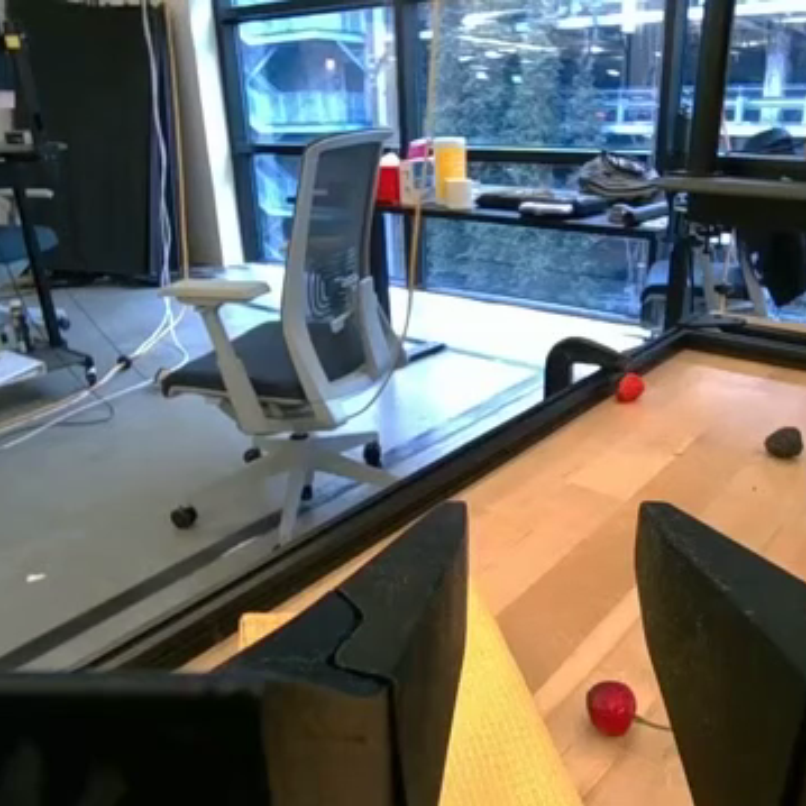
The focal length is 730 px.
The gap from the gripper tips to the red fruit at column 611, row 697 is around 23.7 centimetres.
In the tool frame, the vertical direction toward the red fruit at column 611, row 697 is down.
